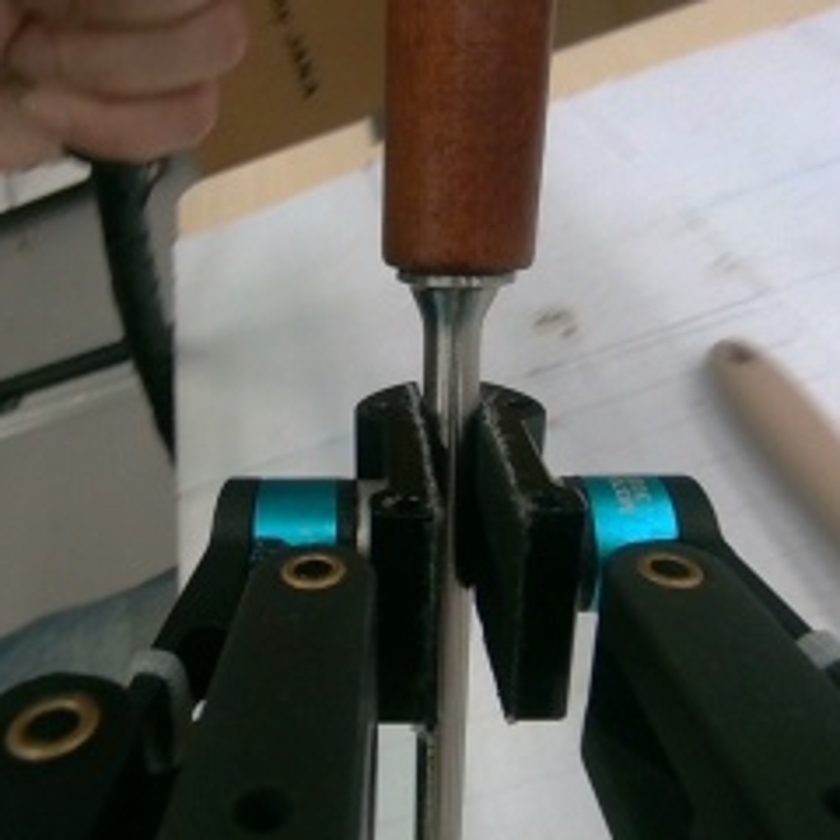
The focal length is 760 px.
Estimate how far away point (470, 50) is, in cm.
8.7
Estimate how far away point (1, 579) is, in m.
1.187
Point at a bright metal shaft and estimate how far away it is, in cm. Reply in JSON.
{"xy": [453, 299], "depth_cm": 9.1}
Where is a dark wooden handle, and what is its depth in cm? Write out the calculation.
Pixel: (470, 47)
Edges: (386, 138), (540, 138)
Size in pixels = 540 − 386 = 154 px
Actual size ≈ 1.8 cm
Depth = focal length × actual size ÷ size in pixels = 760 × 1.8 ÷ 154 = 8.9 cm
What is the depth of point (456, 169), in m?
0.089
